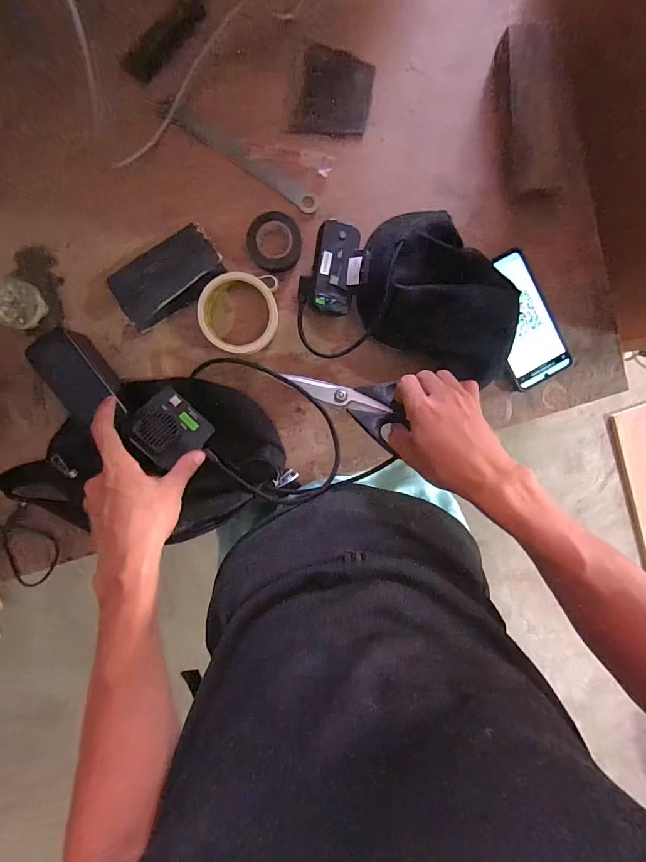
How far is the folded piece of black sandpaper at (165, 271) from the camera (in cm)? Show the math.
Endpoints: (120, 308), (215, 248)
Actual size: about 13.4 cm
Size in pixels = sqrt((215 - 120)^2 + (308 - 248)^2) = 112 px
Focal length: about 390 px
Depth = focal length * actual size / size in pixels = 390 * 13.4 / 112 = 46.7 cm
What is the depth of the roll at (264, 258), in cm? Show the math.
Endpoints: (273, 210), (273, 275)
Actual size: about 7.8 cm
Size in pixels = 275 - 210 = 65 px
Depth = focal length * actual size / size in pixels = 390 * 7.8 / 65 = 46.8 cm
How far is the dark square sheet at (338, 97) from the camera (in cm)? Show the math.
Endpoints: (342, 49), (324, 136)
Actual size: about 10.6 cm
Size in pixels = sqrt((342 - 324)^2 + (136 - 49)^2) = 89 px
Depth = focal length * actual size / size in pixels = 390 * 10.6 / 89 = 46.4 cm
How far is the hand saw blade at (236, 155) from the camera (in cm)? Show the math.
Endpoints: (177, 111), (317, 208)
Actual size: about 20.6 cm
Size in pixels = sqrt((317 - 177)^2 + (208 - 111)^2) = 170 px
Depth = focal length * actual size / size in pixels = 390 * 20.6 / 170 = 47.3 cm
